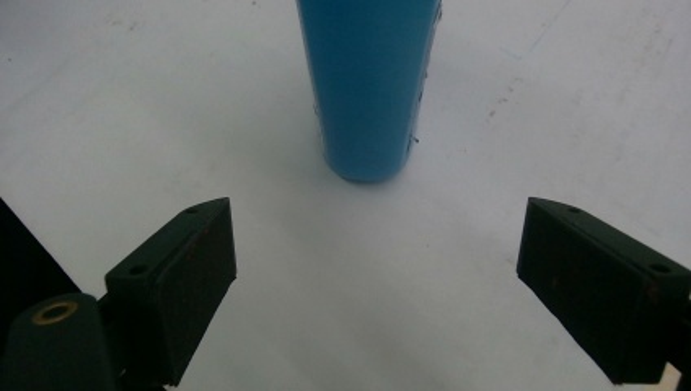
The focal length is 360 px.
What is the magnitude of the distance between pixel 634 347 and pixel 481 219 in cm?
10.8

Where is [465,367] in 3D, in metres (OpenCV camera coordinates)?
(0.050, 0.072, 0.147)

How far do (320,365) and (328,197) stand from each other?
0.253ft

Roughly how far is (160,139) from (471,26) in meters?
0.199

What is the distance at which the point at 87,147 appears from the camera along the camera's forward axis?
20.0 centimetres

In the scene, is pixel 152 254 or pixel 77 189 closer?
pixel 152 254

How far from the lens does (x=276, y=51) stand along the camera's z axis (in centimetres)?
22.1

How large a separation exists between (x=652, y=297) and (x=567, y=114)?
16.0cm

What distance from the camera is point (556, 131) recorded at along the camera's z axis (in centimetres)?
18.9

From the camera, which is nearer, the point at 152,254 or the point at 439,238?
the point at 152,254

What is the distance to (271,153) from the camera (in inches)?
7.56

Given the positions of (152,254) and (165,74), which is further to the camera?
(165,74)

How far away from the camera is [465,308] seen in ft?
0.511

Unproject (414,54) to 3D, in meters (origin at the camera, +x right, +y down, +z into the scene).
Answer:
(0.022, -0.043, 0.109)

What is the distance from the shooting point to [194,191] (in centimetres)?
18.5

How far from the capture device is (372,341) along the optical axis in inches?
6.00

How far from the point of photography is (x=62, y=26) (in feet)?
0.783

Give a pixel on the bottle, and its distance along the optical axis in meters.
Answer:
(369, 87), 0.116 meters
